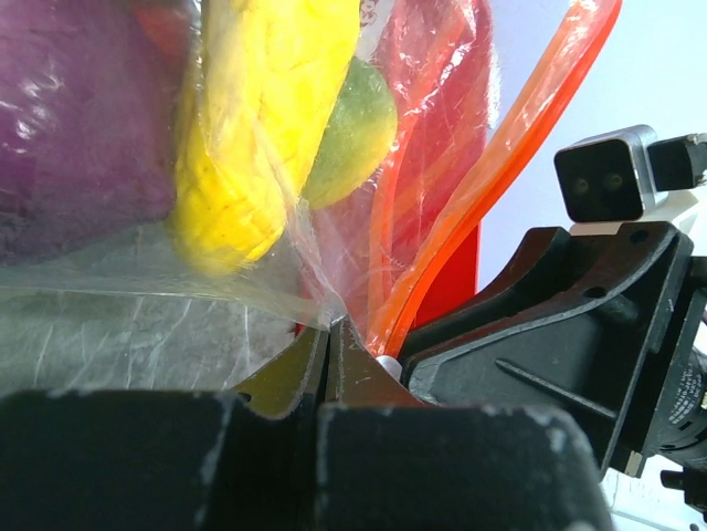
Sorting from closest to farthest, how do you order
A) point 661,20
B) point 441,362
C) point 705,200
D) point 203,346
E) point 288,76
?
1. point 288,76
2. point 441,362
3. point 705,200
4. point 203,346
5. point 661,20

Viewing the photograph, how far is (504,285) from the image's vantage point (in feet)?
0.626

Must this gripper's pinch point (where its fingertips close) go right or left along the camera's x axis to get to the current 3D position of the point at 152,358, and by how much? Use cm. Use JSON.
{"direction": "left", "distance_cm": 9.4}

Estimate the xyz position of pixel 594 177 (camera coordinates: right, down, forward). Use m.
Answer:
(0.121, -0.045, 0.213)

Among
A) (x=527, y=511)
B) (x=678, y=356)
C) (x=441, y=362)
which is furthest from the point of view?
(x=678, y=356)

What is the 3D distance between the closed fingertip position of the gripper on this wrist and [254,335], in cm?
15.1

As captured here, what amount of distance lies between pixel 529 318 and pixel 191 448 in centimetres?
14.3

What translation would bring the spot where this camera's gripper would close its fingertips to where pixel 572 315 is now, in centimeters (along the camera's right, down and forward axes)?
(8.5, -0.1, 0.4)

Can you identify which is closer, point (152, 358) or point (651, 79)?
point (152, 358)

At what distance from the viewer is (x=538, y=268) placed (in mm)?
195

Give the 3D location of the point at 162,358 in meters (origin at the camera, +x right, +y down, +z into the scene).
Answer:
(-0.097, 0.047, 0.222)

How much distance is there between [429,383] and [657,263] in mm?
102

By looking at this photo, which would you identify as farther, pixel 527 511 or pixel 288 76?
pixel 288 76

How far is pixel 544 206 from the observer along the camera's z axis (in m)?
0.721

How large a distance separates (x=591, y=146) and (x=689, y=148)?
39mm

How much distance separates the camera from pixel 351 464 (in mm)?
30

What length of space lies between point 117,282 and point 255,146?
0.116 meters

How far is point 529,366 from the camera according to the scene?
0.153 m

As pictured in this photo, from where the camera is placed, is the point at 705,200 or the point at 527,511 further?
the point at 705,200

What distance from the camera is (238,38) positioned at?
0.110 m

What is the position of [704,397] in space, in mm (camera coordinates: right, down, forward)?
(151, 55, 183)

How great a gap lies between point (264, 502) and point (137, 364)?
182 millimetres

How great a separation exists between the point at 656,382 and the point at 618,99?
0.681 metres

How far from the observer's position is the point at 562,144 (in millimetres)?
712

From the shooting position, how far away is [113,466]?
1.19 inches

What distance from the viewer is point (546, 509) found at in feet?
0.093

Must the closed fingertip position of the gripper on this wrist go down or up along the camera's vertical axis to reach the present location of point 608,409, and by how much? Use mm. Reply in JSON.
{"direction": "down", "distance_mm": 33}
